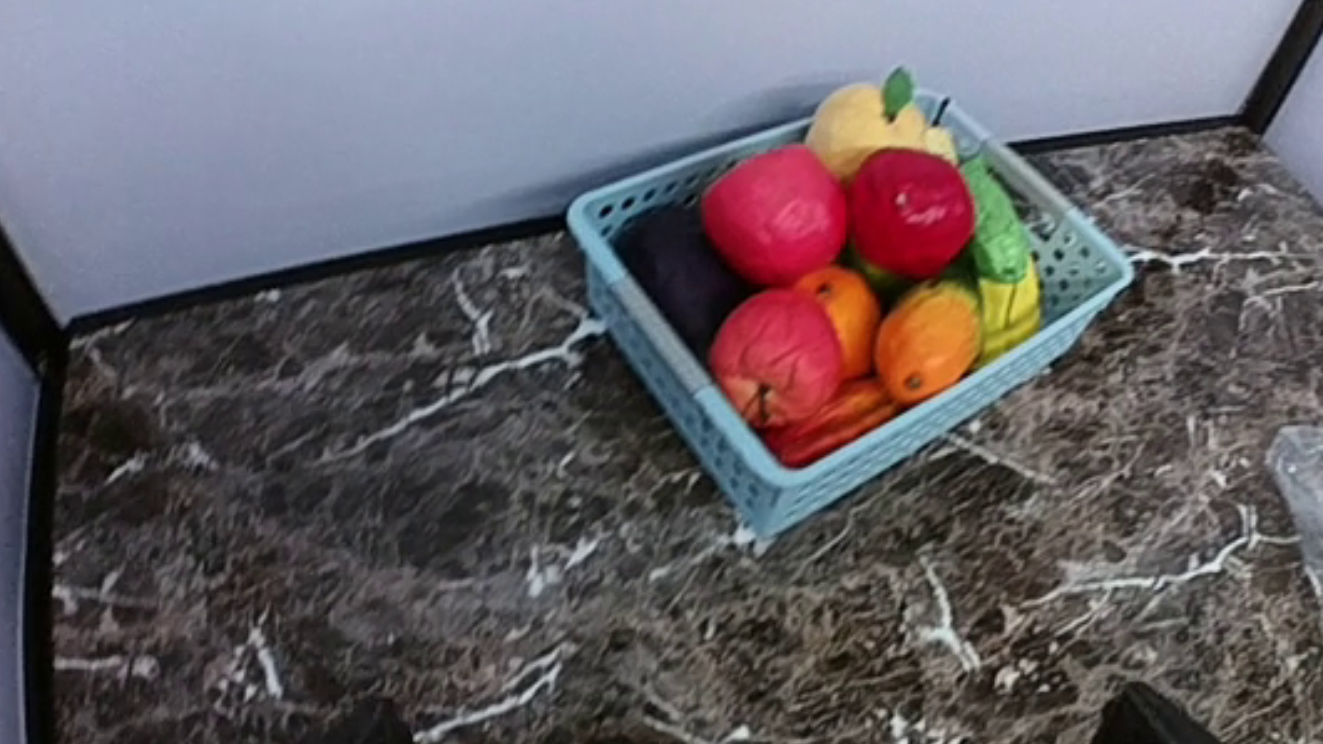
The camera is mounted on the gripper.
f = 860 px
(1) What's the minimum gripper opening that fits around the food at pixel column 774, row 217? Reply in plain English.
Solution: The real-world width of the food at pixel column 774, row 217 is close to 72 mm.
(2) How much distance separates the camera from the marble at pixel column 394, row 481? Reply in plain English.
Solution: The camera sees the marble at pixel column 394, row 481 at a depth of 434 mm.
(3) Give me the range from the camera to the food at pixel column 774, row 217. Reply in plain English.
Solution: The food at pixel column 774, row 217 lies at roughly 432 mm from the camera.
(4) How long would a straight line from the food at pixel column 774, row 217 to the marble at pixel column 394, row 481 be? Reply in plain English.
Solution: A straight line from the food at pixel column 774, row 217 to the marble at pixel column 394, row 481 would be 250 mm long.
